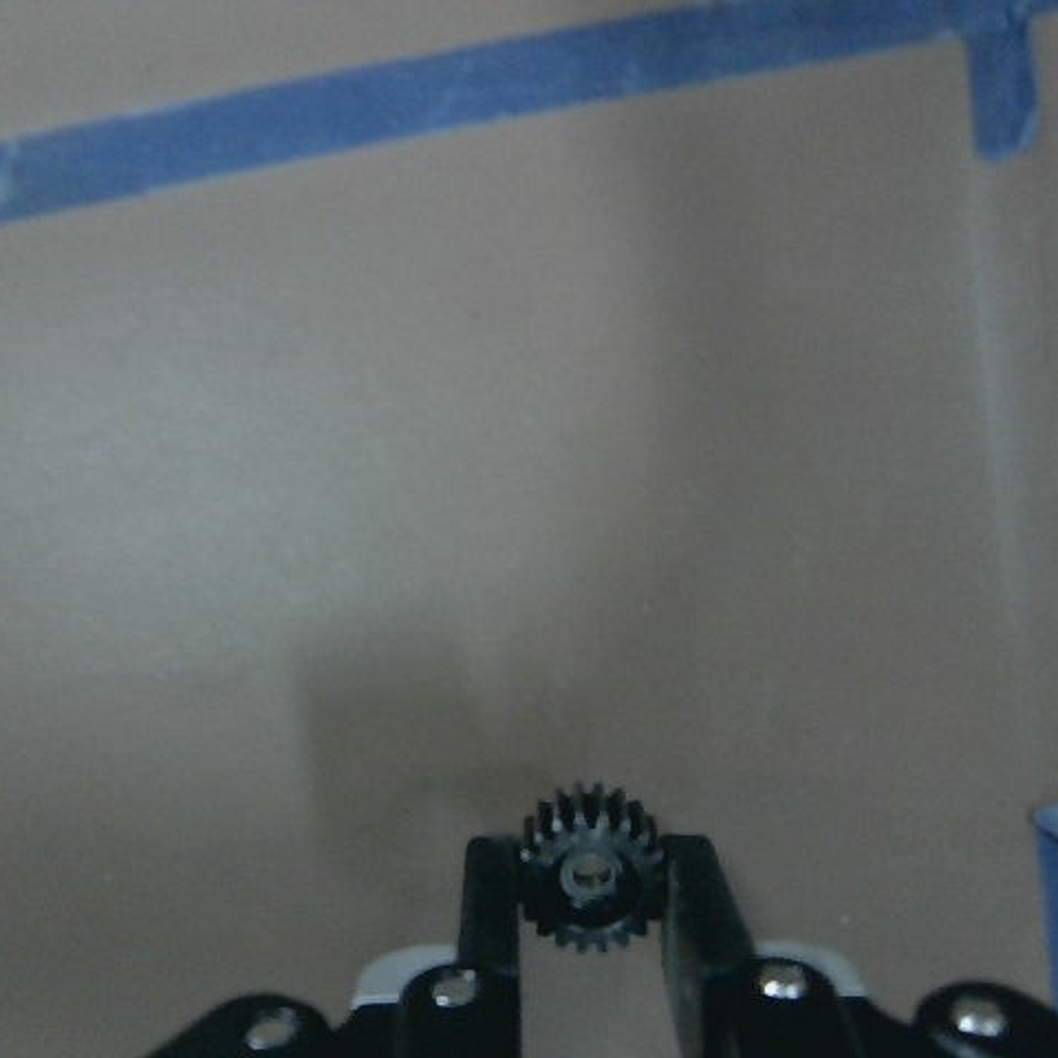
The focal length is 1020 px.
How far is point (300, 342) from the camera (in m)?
0.158
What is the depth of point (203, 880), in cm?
17.3
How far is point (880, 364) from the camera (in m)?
0.163
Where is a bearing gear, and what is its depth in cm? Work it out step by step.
Location: (594, 854)
Opposite edges: (591, 787), (591, 946)
Apparent size = 946 - 787 = 159 px
Actual size ≈ 2.4 cm
Depth = focal length × actual size / apparent size = 1020 × 2.4 / 159 = 15.4 cm
